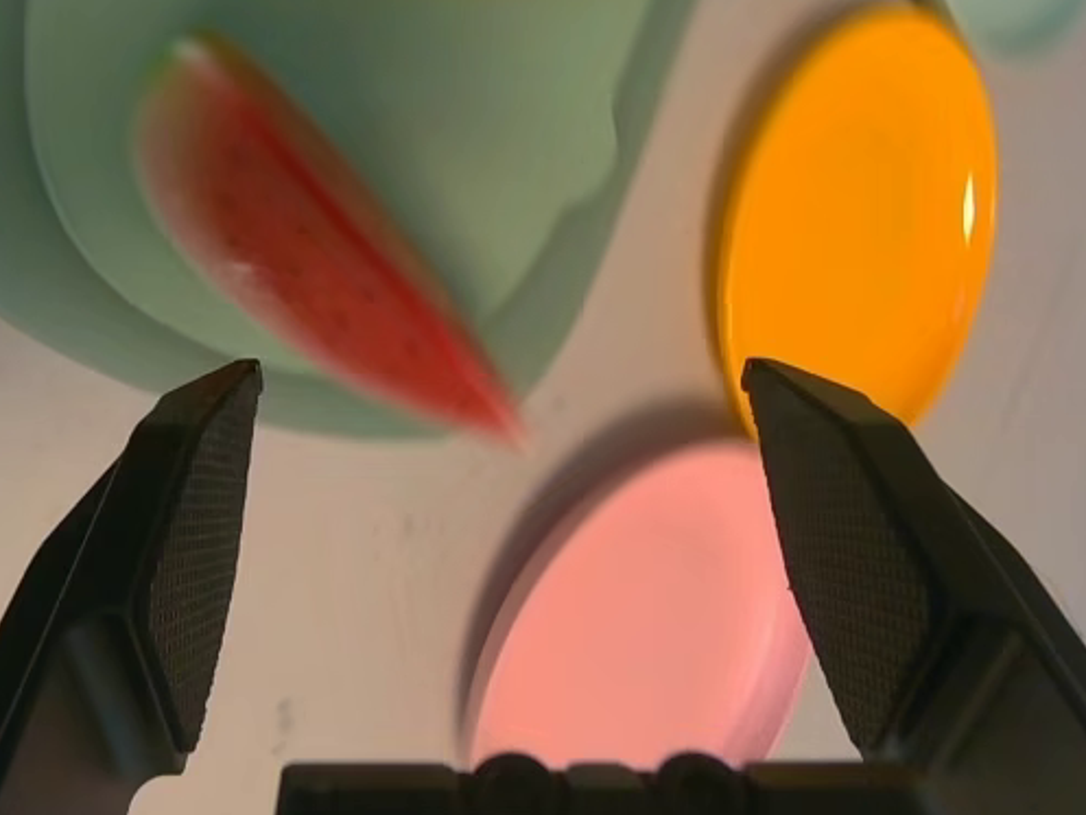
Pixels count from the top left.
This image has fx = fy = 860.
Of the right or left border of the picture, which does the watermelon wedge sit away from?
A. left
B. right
B.
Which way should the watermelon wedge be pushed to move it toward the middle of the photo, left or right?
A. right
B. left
A.
